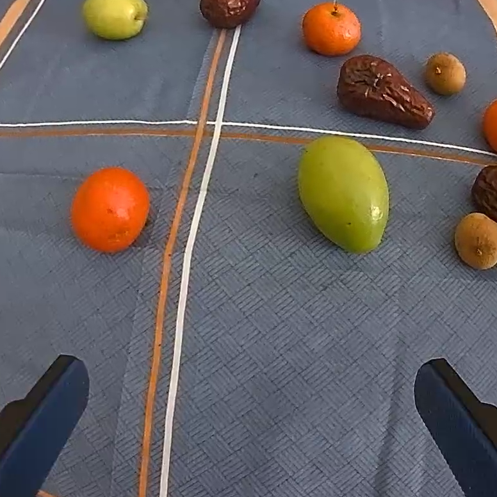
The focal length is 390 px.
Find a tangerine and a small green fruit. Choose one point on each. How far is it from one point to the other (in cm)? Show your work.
Tangerine: pixel (111, 209), depth ≈ 16.4 cm
Small green fruit: pixel (115, 14), depth ≈ 22.6 cm
Offset in the image plane ≈ 14.5 cm
Depth offset = 22.6 - 16.4 = 6.2 cm
Straight-line distance = √(offset in the image plane² + depth offset²) = √(14.5² + 6.2²) = 15.8 cm
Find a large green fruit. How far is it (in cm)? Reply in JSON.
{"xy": [344, 193], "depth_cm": 15.9}
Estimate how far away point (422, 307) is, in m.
0.166
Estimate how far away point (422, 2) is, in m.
0.238
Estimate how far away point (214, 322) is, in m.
0.171
